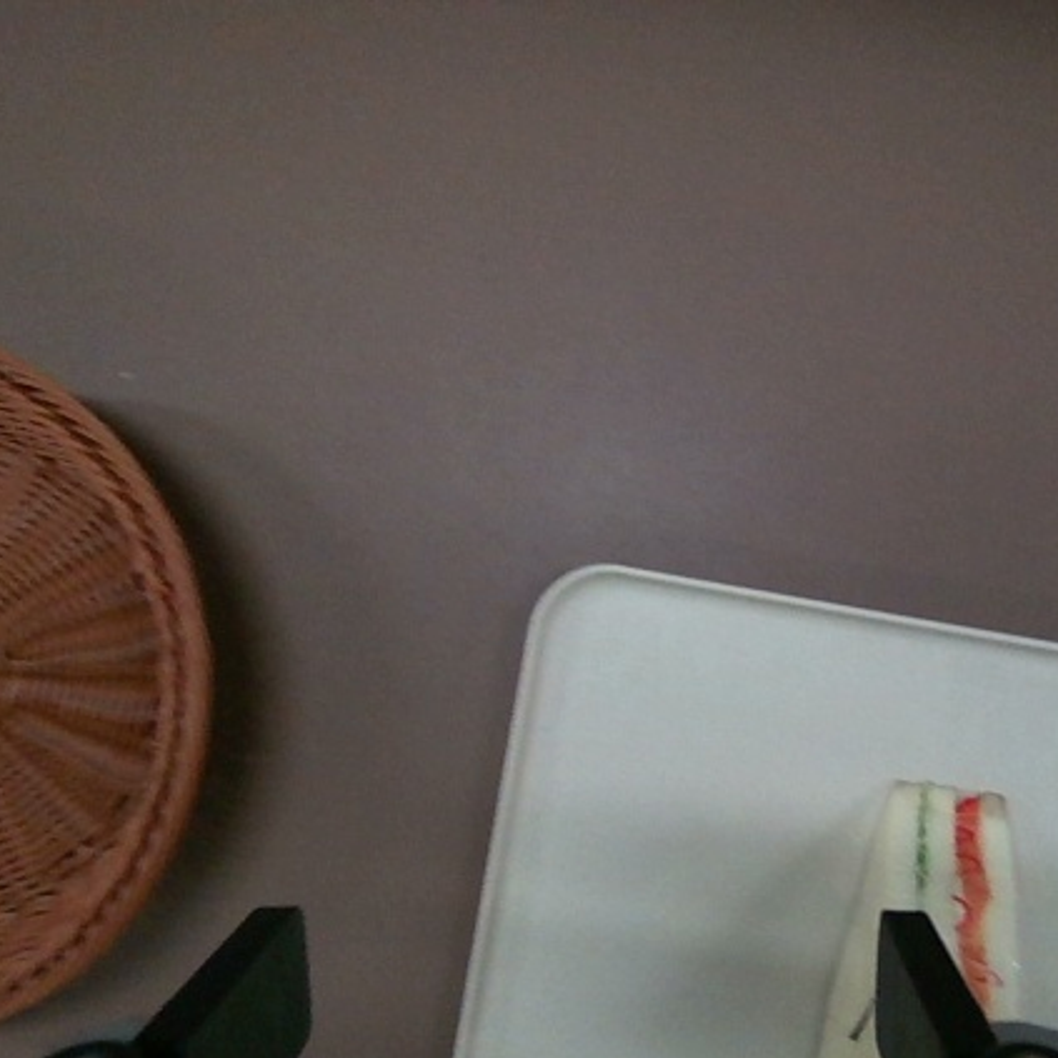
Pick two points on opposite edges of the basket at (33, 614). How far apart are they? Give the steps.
True span ≈ 24.9 cm
Opposite edges: (37, 376), (37, 1001)
Span in pixels = 1001 - 376 = 625 px
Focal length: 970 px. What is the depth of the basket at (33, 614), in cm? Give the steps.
Distance from the camera = focal length · true span / span in pixels = 970 · 24.9 / 625 = 38.6 cm
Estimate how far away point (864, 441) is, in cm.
42.5
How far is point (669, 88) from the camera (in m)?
0.432
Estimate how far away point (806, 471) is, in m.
0.426
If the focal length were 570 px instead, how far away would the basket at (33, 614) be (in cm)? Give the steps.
Distance from the camera = focal length · true span / span in pixels = 570 · 24.9 / 625 = 22.7 cm
